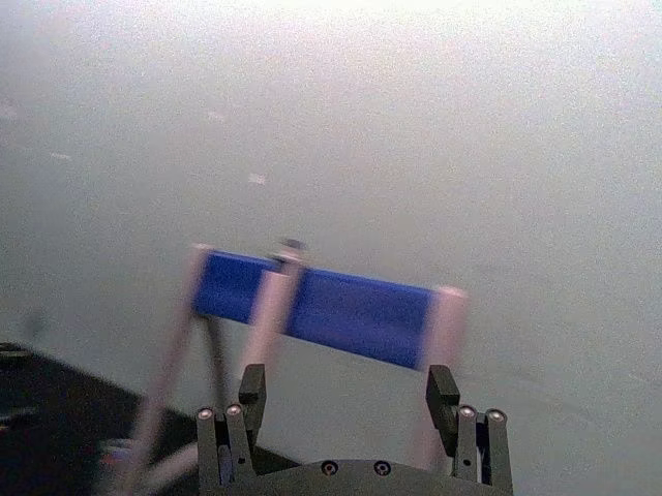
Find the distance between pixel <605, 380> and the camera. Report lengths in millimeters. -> 384 mm.
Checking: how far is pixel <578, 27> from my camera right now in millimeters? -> 387 mm.
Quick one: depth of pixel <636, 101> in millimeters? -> 369 mm.
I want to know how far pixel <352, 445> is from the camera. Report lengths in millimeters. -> 496 mm.
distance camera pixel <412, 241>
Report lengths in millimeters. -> 460 mm.
